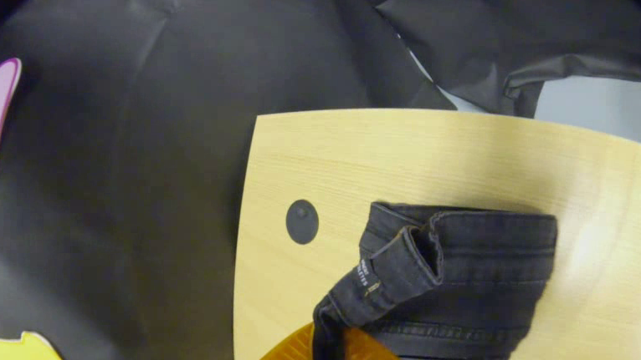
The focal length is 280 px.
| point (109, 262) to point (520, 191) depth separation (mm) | 52 |
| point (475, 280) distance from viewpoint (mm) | 111 |
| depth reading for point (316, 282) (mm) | 197 |
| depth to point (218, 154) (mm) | 256 |
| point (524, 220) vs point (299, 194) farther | point (299, 194) |
